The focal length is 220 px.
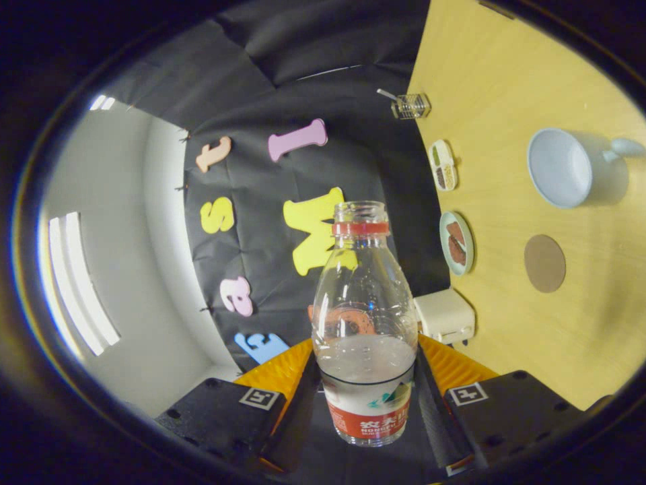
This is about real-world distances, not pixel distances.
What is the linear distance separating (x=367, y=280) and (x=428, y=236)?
29.11 inches

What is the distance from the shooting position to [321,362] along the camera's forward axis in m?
0.10

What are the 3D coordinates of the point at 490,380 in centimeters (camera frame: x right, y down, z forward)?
(6.3, 6.4, 5.1)

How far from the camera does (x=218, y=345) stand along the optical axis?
52.38 inches

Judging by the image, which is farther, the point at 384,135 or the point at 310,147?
the point at 310,147

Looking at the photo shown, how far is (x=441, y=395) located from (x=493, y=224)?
446mm

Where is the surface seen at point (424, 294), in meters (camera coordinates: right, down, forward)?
(0.388, 0.232, 0.762)

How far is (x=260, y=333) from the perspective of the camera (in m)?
1.10

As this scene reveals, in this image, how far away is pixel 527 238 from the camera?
24.1cm

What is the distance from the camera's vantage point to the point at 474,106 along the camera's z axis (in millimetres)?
263

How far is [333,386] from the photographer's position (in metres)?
0.09

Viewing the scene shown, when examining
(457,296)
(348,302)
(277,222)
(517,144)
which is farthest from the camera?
(277,222)

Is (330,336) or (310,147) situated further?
(310,147)

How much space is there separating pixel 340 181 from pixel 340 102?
0.46m

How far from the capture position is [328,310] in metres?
0.10

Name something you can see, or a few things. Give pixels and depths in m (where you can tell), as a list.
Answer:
- spoon [386, 94]
- round brown coaster [544, 264]: 0.200 m
- wooden table [599, 323]
- divided dish [443, 165]: 0.530 m
- white box [444, 315]: 0.486 m
- clear plastic bottle [363, 303]

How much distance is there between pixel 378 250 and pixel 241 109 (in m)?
1.36

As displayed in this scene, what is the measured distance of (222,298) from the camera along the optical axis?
117.1 centimetres
